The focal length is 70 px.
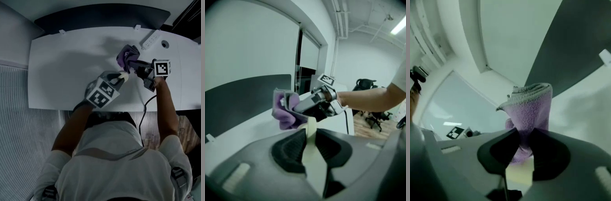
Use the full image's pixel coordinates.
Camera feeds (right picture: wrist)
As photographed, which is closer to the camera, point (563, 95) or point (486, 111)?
point (563, 95)

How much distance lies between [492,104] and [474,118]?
34.2cm

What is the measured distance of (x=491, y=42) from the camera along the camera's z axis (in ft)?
2.081

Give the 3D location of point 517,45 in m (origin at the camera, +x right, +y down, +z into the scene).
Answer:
(0.041, -0.476, 0.483)

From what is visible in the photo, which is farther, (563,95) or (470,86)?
(470,86)

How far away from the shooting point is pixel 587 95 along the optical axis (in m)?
0.155

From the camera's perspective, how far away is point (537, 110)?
0.266 feet

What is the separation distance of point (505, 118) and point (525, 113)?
0.929 metres

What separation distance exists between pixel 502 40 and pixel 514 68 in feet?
1.054

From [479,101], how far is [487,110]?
185mm

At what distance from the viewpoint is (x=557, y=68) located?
0.250 metres

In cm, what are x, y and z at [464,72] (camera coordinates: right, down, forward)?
(-87.6, -49.9, 113.2)

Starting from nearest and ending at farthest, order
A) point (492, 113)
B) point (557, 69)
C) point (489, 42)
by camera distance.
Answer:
point (557, 69) < point (489, 42) < point (492, 113)

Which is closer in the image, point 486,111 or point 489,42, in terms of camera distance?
point 489,42

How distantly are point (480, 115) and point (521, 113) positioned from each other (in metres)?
1.022

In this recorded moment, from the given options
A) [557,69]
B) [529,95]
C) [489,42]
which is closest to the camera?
[529,95]

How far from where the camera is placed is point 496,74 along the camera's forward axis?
1098mm

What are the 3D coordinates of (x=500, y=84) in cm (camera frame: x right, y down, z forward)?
(-15.0, -24.9, 105.4)

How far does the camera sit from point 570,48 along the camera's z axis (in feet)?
0.477

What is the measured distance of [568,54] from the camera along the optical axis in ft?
0.550

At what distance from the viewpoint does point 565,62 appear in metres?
0.201

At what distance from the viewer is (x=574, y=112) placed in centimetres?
20.5

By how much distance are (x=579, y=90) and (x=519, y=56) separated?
0.575 meters
